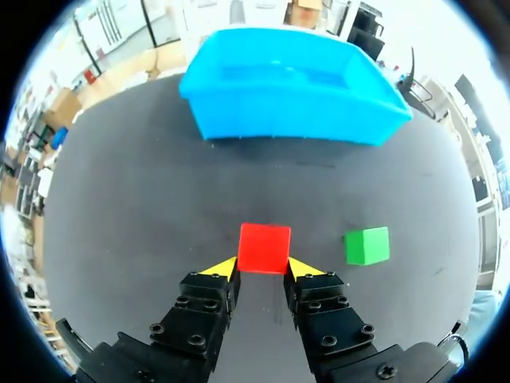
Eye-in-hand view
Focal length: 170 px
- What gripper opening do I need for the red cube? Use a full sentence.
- To grasp the red cube, the gripper must open about 3.6 cm.
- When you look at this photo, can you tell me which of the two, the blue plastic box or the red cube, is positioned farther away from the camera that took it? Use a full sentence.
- Looking at the blue plastic box and the red cube, the one further back is the blue plastic box.
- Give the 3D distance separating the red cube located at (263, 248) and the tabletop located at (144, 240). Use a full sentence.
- Measured in 3D, the distance from the red cube to the tabletop is 11.7 cm.
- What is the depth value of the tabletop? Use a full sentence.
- From where the picture was taken, the tabletop is about 13.0 cm away.
